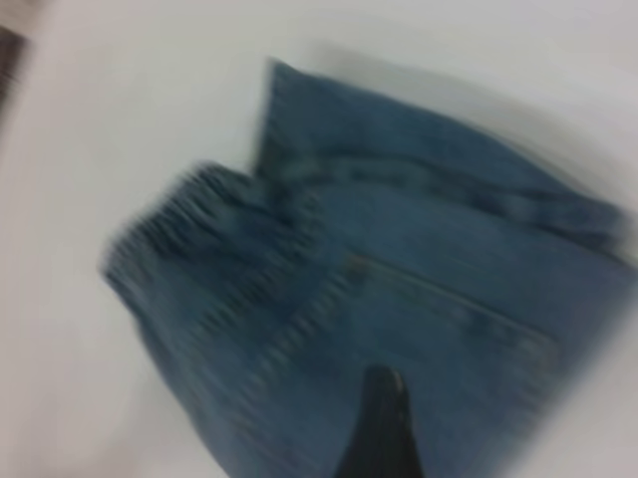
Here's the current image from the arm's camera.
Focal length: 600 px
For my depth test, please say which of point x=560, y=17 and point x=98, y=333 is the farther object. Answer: Point x=98, y=333.
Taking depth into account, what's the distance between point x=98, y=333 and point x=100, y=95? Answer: 24.6 centimeters.
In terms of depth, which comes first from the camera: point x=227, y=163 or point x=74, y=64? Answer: Point x=227, y=163.
